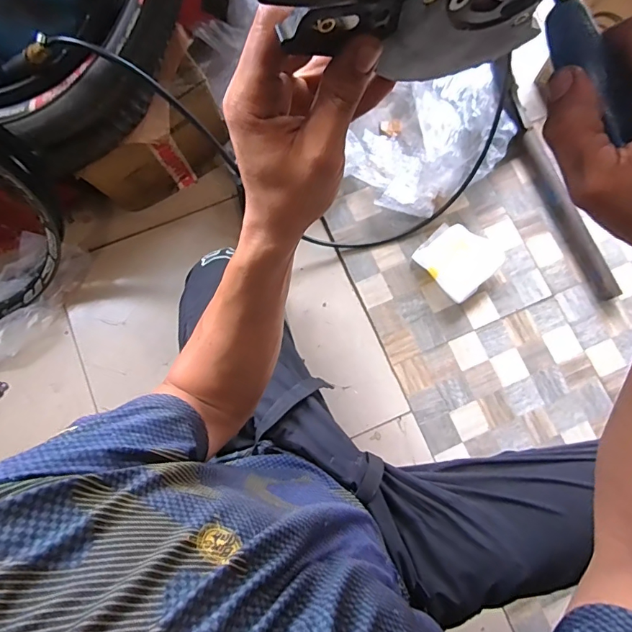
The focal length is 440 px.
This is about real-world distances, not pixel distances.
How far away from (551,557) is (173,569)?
450mm

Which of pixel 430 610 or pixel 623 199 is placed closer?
pixel 623 199

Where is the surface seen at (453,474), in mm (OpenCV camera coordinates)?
(185, 214, 589)

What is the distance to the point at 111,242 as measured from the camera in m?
0.993

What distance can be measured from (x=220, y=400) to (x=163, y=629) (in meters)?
0.215

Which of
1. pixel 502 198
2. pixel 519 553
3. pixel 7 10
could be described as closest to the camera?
pixel 519 553

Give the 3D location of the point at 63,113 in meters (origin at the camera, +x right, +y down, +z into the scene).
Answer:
(-0.391, -0.314, 0.678)

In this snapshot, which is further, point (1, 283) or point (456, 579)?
point (1, 283)

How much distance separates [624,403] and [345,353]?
657 millimetres

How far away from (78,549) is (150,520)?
0.039m

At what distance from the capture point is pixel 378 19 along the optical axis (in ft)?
0.676

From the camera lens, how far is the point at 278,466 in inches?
20.60

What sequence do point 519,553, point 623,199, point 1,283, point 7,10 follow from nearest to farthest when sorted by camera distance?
point 623,199
point 519,553
point 7,10
point 1,283

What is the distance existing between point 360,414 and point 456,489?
36.6 centimetres

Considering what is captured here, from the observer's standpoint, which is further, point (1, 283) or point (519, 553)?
point (1, 283)

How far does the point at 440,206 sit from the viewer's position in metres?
0.975

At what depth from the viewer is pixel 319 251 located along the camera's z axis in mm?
986

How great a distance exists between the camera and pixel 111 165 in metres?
0.816

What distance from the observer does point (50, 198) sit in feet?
2.554

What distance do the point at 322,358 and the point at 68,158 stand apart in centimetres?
59.9

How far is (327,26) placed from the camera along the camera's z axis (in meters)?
0.201

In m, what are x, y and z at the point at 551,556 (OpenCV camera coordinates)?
(0.265, 0.270, 0.491)

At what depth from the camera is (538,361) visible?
95.4cm
